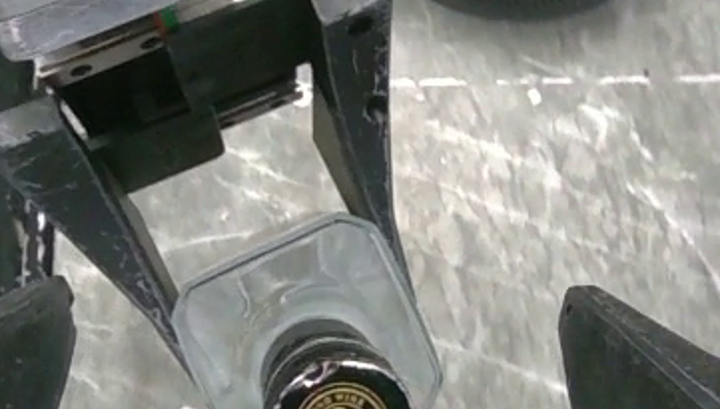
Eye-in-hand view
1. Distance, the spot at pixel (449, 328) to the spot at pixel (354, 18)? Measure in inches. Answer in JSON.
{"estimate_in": 10}
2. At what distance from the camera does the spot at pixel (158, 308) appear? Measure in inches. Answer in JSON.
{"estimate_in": 10}
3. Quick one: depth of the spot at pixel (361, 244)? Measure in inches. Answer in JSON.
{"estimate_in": 10}
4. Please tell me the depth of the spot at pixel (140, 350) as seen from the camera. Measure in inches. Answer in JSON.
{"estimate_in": 17}
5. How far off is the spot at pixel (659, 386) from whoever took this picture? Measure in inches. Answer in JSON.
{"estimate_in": 4}
